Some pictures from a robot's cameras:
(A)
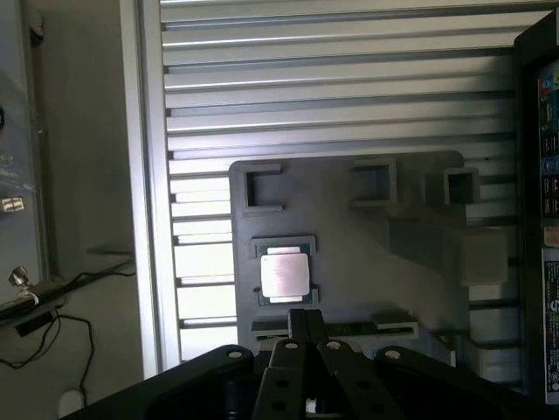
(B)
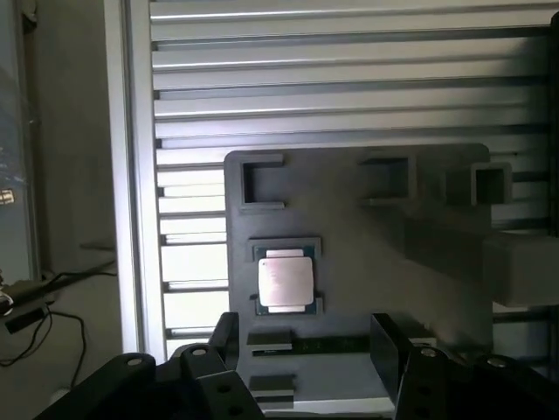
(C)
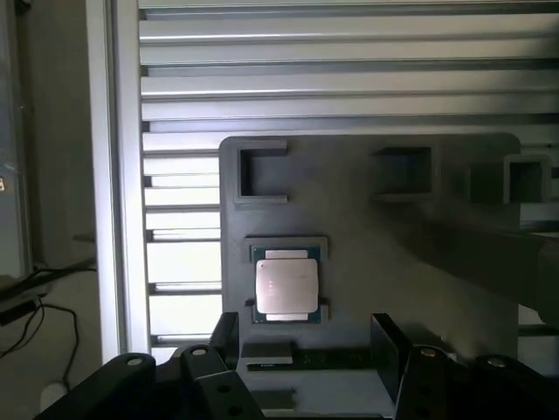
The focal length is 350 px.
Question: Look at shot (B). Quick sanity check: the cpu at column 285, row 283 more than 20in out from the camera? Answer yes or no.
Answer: no

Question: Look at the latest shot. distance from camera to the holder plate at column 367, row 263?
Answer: 9.6in

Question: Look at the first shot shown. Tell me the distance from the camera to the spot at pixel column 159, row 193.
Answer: 12.5in

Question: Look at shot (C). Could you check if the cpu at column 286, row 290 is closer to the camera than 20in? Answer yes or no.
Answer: yes

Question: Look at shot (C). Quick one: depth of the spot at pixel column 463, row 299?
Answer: 9.7in

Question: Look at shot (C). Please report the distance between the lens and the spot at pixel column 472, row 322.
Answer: 9.7in

